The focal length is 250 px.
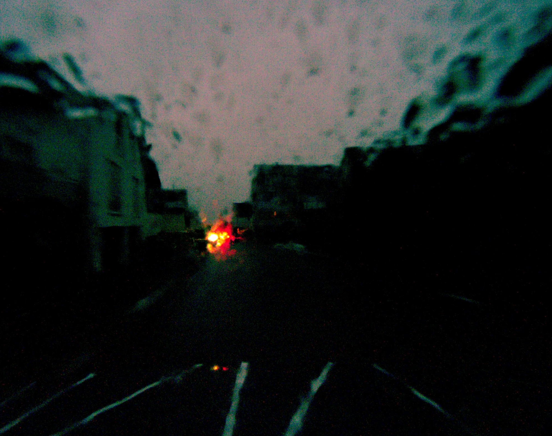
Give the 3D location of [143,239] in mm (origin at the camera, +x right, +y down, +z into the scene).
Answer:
(-8745, 1371, 15811)

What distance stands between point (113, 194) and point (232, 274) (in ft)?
21.2

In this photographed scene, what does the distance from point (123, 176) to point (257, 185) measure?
32.8m

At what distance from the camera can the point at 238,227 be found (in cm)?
6871

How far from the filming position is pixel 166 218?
45.9 meters

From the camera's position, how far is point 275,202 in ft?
148

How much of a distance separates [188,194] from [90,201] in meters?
44.2

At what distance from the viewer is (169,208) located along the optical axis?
45309 millimetres

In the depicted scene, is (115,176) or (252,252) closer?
(115,176)

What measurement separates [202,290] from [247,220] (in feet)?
209

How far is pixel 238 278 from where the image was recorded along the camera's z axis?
365 inches

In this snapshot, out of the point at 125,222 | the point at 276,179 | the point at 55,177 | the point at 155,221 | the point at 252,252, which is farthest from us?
the point at 276,179

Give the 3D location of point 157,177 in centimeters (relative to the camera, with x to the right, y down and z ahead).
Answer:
(-1162, -404, 2408)

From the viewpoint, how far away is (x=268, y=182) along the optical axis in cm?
4503

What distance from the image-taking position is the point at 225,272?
34.8ft

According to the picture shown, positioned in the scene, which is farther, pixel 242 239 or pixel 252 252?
pixel 242 239

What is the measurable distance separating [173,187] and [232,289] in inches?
1903

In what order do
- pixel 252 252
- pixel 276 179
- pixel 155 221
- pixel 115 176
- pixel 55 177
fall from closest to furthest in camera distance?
pixel 55 177, pixel 115 176, pixel 252 252, pixel 155 221, pixel 276 179

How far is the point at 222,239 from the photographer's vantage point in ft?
178

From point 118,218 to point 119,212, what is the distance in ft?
1.74

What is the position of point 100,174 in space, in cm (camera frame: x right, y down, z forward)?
(-665, -166, 902)

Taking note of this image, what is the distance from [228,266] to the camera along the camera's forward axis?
492 inches
